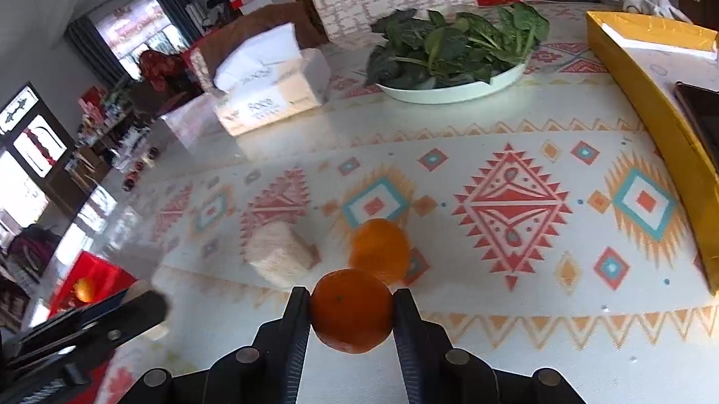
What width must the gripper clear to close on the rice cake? ~4 cm
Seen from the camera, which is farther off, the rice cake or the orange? The rice cake
